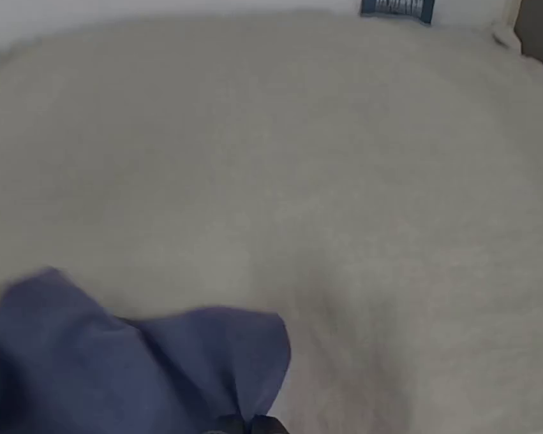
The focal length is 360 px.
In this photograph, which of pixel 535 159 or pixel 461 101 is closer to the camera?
pixel 535 159

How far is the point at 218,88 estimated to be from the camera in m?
0.380

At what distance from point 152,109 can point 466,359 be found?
13.60 inches

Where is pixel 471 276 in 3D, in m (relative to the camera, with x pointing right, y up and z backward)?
(0.130, -0.034, -0.209)

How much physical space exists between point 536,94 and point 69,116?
617mm

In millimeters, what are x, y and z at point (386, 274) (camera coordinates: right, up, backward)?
(70, -34, -210)

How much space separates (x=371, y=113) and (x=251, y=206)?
6.99 inches

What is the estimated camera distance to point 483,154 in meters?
0.303

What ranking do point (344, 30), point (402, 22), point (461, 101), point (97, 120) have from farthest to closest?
point (402, 22), point (344, 30), point (461, 101), point (97, 120)

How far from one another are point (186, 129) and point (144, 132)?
1.58 inches

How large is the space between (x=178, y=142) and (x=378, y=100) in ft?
0.693

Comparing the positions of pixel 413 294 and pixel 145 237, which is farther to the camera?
pixel 145 237

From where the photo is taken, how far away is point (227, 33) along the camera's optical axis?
0.550 m

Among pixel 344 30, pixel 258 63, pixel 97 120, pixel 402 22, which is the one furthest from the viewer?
pixel 402 22

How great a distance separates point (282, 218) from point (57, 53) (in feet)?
1.872

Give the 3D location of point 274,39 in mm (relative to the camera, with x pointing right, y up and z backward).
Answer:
(8, 275, -521)

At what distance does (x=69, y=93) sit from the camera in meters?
0.396

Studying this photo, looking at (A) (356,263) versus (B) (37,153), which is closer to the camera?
(A) (356,263)

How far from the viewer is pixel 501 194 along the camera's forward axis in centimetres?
26.4

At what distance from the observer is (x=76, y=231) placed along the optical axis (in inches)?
9.08

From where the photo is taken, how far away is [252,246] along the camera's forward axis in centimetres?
22.4

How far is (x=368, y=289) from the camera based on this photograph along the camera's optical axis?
7.99 inches

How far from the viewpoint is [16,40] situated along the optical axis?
0.683m
